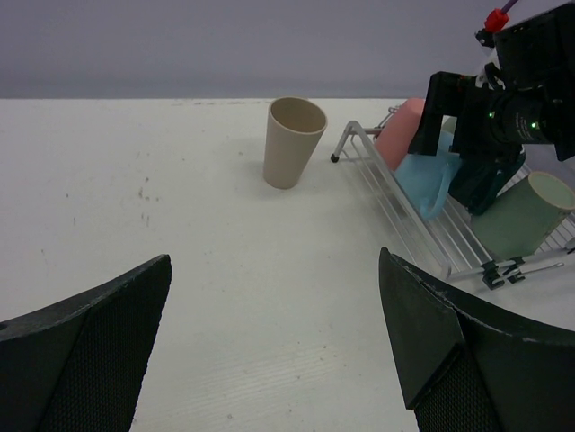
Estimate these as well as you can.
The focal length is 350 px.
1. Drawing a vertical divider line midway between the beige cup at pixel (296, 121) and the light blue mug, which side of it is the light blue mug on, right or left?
right
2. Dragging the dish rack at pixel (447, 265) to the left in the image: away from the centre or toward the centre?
toward the centre
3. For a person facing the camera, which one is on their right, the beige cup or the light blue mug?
the beige cup
